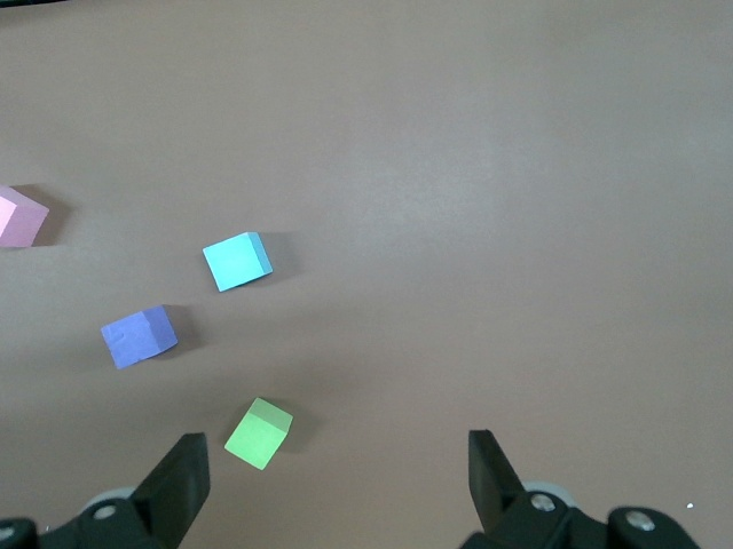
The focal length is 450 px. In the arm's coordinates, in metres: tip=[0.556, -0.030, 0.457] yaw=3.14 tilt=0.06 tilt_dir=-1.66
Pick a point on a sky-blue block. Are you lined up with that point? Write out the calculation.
Sky-blue block: at (237, 260)
Spot straight below the gripper: (357, 299)
Error right in the picture ≈ -0.147 m
Error up in the picture ≈ 0.060 m
Picture right, in the arm's axes = (cos(yaw), sin(yaw)) = (cos(3.14), sin(3.14)) = (-1.000, 0.002)
Picture up, in the arm's axes = (-sin(yaw), cos(yaw)) = (-0.002, -1.000)
Move = error right · picture right + error up · picture up = -0.147 · (-1.000, 0.002) + 0.060 · (-0.002, -1.000) = (0.147, -0.060) m
Goal = tip + move = (0.556, -0.030) + (0.147, -0.060) = (0.703, -0.090) m
Length of the move = √(0.147² + (-0.060)²) = 0.159 m
Lined up (within 0.02 m)? 0.159 ≥ 0.02, so no
